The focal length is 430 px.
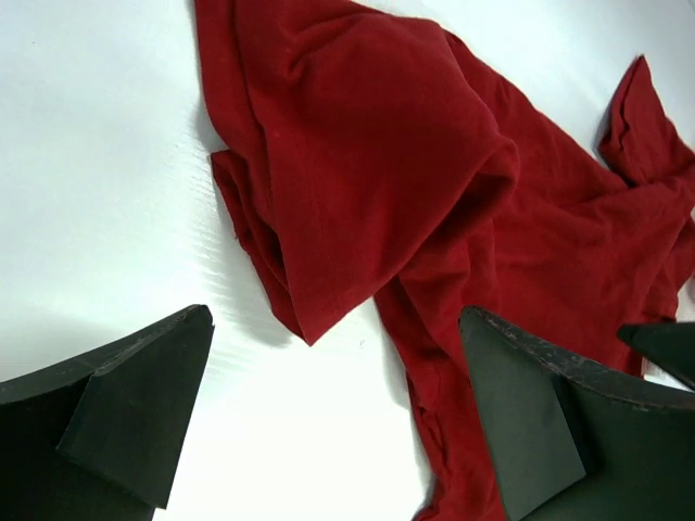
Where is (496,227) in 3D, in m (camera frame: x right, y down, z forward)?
(0.110, -0.030, 0.319)

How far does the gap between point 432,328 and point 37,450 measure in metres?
0.214

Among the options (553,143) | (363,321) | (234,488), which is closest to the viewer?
(234,488)

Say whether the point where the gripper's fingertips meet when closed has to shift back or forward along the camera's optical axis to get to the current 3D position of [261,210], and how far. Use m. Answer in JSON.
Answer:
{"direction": "forward", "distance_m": 0.059}

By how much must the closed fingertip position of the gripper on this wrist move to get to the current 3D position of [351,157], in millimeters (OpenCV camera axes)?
(6, -69, 56)

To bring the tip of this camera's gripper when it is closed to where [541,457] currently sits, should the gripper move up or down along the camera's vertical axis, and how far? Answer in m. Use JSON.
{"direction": "down", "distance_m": 0.024}

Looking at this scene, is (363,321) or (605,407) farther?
(363,321)

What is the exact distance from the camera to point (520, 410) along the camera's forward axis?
0.099 metres

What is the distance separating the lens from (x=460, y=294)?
26.3 cm

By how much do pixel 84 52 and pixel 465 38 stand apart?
0.812 ft

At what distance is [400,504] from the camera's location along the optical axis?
0.289 m

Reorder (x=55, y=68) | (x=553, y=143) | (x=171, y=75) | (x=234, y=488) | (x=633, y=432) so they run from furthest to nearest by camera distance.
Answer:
(x=553, y=143)
(x=234, y=488)
(x=171, y=75)
(x=55, y=68)
(x=633, y=432)

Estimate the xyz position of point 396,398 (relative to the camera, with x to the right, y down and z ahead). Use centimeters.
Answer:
(3.1, 8.9, 28.6)

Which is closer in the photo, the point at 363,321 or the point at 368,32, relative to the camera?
the point at 368,32

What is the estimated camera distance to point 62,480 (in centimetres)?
7.4

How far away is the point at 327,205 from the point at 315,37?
92mm

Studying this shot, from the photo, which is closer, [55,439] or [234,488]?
[55,439]

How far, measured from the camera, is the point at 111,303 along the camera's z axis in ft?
0.645

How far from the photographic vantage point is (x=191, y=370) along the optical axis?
0.432 ft

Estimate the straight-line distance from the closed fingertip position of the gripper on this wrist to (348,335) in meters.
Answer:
0.118

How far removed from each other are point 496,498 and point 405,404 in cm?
11.2

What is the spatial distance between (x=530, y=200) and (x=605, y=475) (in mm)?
298

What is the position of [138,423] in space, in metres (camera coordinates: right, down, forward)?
(-0.050, 0.037, 0.099)

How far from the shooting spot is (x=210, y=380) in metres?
0.221

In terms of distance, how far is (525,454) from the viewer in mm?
97

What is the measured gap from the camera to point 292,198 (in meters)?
0.196

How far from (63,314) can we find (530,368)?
0.192 metres
